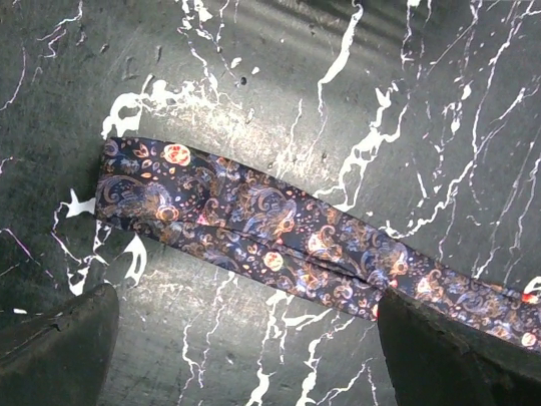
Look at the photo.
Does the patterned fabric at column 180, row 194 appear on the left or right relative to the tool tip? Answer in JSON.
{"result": "left"}
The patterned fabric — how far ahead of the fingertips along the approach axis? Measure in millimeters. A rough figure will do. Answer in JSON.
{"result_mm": 79}
